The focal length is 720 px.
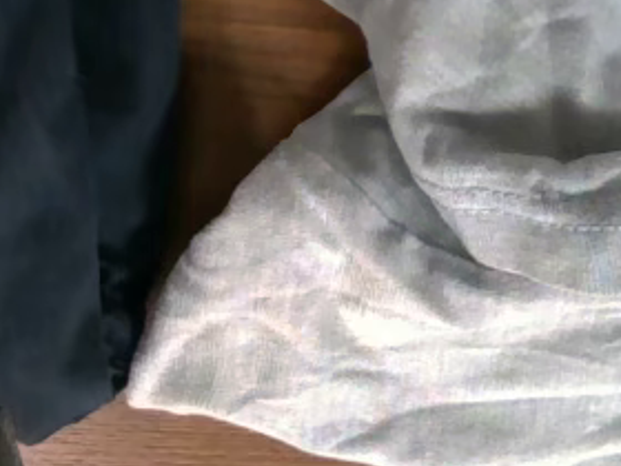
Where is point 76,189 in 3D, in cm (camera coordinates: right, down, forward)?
(-4.6, -0.9, 14.8)

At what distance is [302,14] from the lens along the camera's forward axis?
0.168m

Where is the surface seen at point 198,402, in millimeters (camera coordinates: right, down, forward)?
(-26, 39, 173)

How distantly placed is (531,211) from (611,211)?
0.67 inches

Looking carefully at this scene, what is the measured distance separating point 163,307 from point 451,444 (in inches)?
3.25

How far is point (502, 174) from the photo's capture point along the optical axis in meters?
0.143

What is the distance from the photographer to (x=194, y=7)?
0.170 meters

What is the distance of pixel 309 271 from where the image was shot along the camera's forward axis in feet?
0.516

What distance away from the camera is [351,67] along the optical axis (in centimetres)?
17.2

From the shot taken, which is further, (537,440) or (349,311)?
(537,440)

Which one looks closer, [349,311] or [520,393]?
[349,311]

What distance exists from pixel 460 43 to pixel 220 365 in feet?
0.292

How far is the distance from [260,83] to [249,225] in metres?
0.042

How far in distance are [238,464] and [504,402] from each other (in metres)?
0.079

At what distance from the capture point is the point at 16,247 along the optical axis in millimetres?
145

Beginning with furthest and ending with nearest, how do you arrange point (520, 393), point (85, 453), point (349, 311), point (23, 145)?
point (85, 453), point (520, 393), point (349, 311), point (23, 145)

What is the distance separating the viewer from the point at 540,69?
147 mm

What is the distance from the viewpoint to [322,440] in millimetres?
181

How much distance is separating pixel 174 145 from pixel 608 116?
0.099 meters

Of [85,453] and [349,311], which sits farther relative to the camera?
[85,453]

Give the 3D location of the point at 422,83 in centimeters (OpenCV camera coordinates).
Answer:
(2.3, -3.0, 14.3)

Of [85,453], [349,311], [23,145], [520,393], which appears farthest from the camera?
[85,453]

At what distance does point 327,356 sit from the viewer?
168 mm
